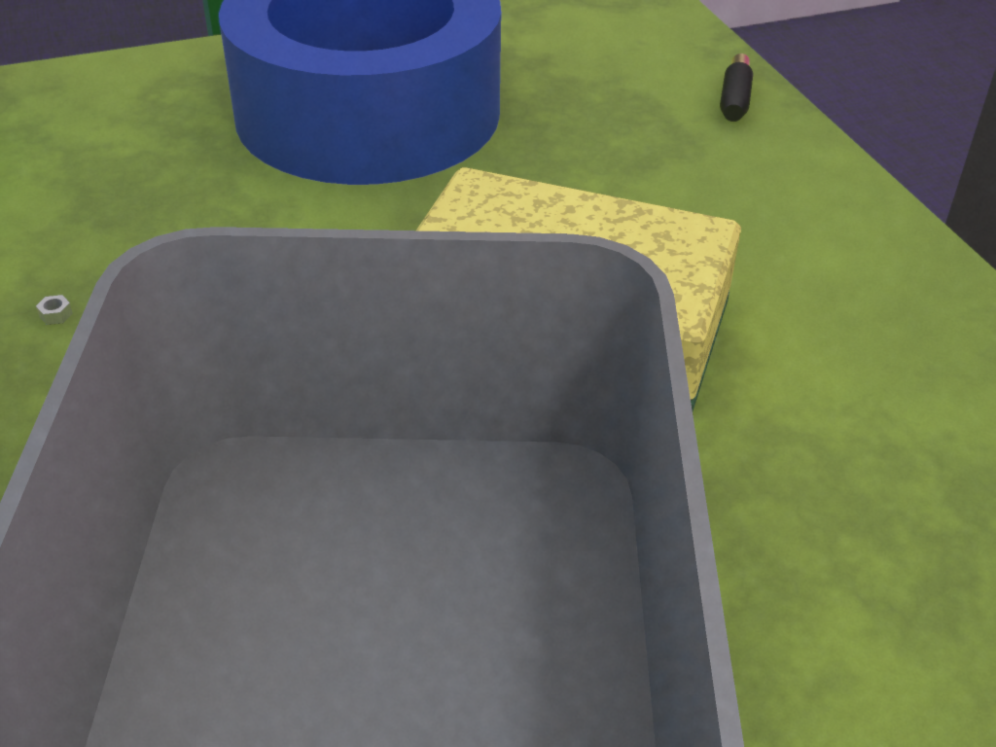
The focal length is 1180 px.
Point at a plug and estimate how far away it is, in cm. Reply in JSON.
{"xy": [736, 88], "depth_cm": 50.7}
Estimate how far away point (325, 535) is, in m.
0.333
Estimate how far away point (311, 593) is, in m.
0.317
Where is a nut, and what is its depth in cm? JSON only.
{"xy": [53, 309], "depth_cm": 40.9}
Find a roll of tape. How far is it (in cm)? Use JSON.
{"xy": [363, 92], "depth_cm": 44.4}
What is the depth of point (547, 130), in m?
0.504
